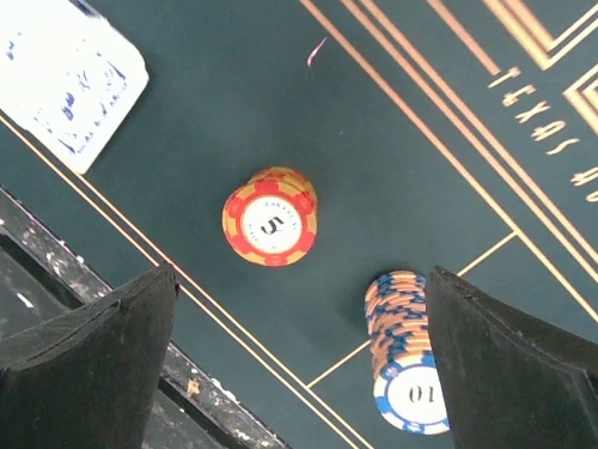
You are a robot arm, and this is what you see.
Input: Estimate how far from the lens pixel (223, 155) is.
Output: about 24.2 centimetres
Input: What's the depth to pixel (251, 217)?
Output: about 20.8 centimetres
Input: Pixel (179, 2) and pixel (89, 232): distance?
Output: about 13.8 centimetres
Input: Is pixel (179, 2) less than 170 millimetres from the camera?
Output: no
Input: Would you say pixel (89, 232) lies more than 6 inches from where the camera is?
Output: yes
